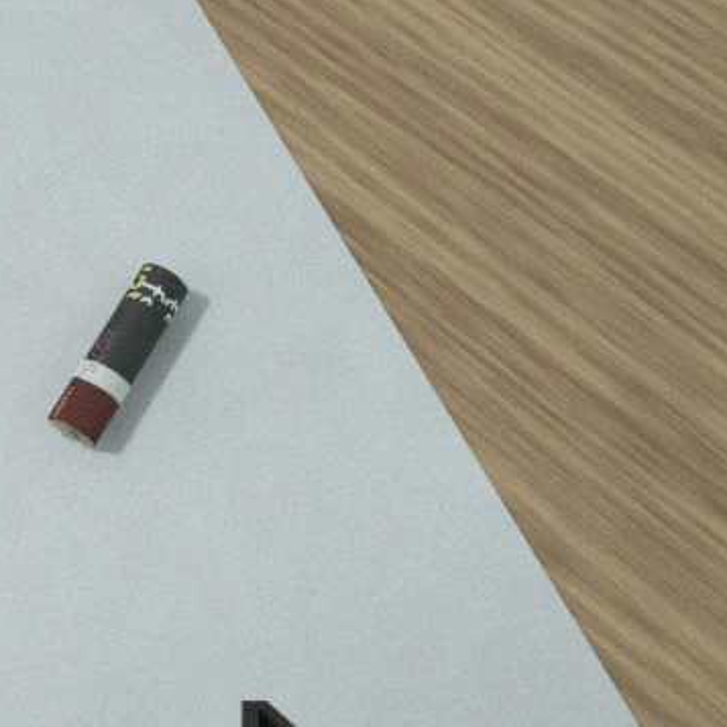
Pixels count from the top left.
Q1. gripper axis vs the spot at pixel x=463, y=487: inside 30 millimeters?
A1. No.

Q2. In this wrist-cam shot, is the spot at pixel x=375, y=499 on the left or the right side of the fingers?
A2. right

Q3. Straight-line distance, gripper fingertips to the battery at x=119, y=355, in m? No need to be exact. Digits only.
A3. 0.12

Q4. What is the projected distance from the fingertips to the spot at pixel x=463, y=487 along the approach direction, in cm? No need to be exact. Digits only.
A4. 10

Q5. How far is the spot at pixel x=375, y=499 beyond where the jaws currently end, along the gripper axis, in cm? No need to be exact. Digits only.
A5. 10

